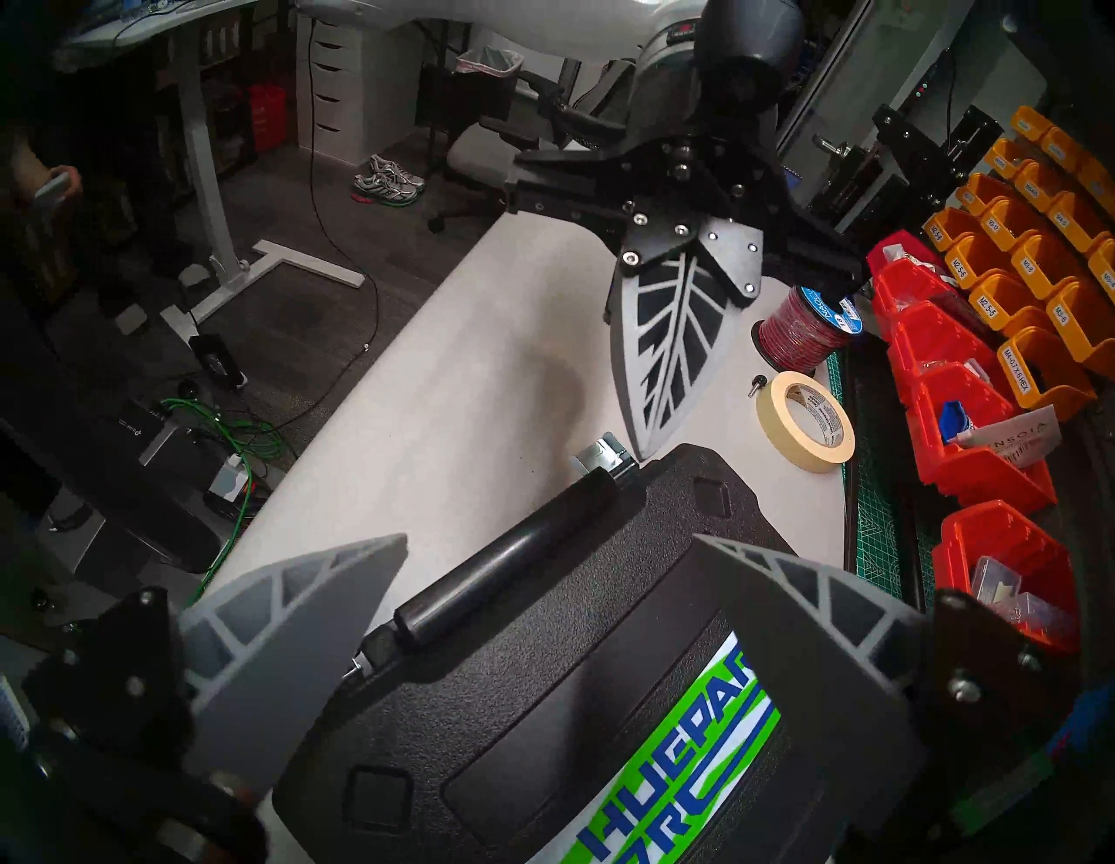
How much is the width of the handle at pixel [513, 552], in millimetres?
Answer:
19
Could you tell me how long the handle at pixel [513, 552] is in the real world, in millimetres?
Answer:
115
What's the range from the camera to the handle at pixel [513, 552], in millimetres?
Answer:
174
